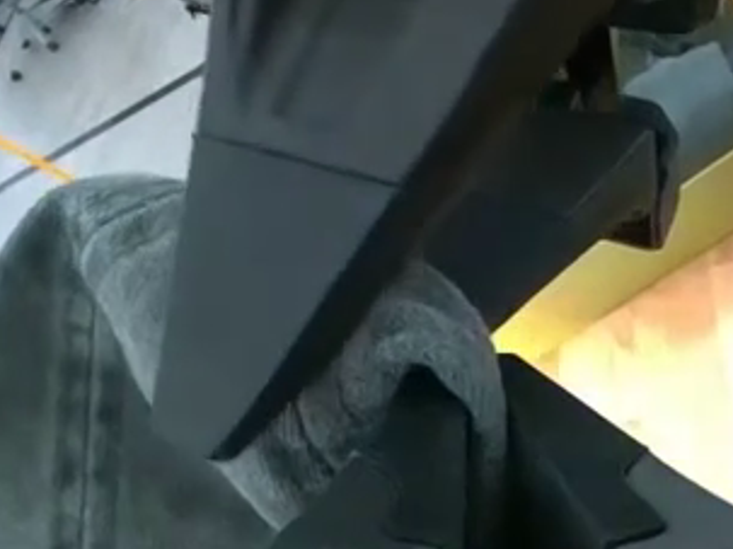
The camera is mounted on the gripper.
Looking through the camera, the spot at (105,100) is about 152 in away.
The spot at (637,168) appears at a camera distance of 5 in.
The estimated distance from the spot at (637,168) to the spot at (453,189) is 2 in.
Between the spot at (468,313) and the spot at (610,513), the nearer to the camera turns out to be the spot at (610,513).
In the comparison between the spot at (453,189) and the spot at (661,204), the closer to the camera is the spot at (453,189).
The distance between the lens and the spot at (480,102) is 3 in.
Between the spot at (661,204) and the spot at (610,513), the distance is 4 in.
